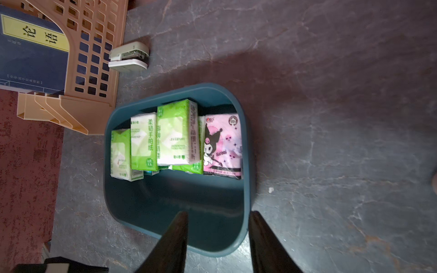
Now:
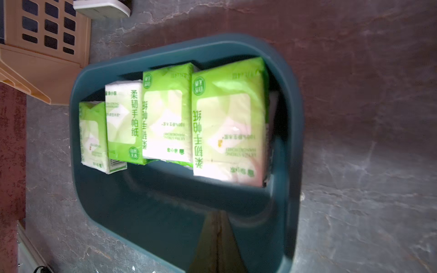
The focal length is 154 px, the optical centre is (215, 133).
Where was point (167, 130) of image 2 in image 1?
[173, 143]
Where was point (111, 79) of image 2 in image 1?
[135, 113]
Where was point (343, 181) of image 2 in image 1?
[297, 173]
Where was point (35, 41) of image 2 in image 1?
[82, 91]
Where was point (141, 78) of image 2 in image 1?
[155, 110]
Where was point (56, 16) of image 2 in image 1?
[96, 73]
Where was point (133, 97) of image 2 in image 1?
[149, 124]
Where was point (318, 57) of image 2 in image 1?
[270, 89]
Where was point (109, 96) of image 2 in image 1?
[133, 124]
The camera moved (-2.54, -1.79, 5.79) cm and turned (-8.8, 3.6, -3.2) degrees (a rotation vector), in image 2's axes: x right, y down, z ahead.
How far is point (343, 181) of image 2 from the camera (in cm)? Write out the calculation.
Match in image 1: (297, 173)
Lens distortion: small
Corrected for the turn = (297, 173) rotated by (8.8, -3.6, 3.2) degrees = (281, 152)
Parallax in x = 281 - 343 = -62 px
Pixels from centre = 281 - 215 = 66 px
Depth = (focal length * move right - pixels from centre * move ahead) / parallax = (154 * (-2.54) - 66 * 5.79) / (-62) = (-391.16 - 382.14) / (-62) = -773.3 / (-62) = 12.5 cm
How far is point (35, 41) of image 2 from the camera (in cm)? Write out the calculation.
Match in image 1: (82, 91)
Lens distortion: small, but non-square pixels can throw off triangulation
Depth by eye ≈ 21.7 cm
